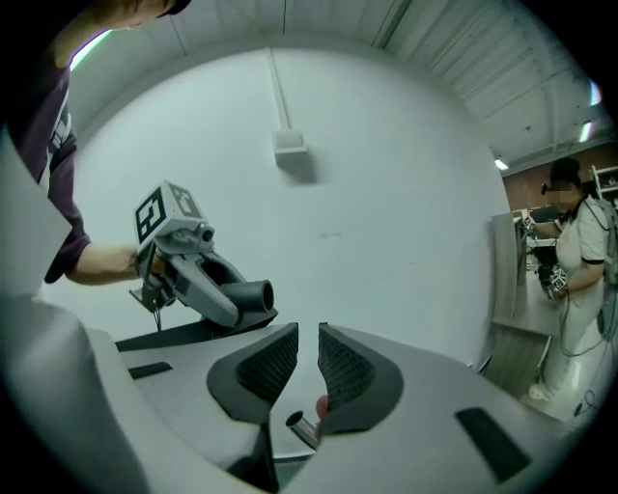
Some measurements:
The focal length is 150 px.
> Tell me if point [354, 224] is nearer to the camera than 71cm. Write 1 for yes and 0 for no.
1
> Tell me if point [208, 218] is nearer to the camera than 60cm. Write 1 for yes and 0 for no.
1
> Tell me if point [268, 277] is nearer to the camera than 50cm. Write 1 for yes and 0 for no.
1
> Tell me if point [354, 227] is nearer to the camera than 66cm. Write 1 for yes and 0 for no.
1
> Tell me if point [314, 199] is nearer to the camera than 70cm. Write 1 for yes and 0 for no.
1
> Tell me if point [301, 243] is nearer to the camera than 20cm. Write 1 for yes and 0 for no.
0
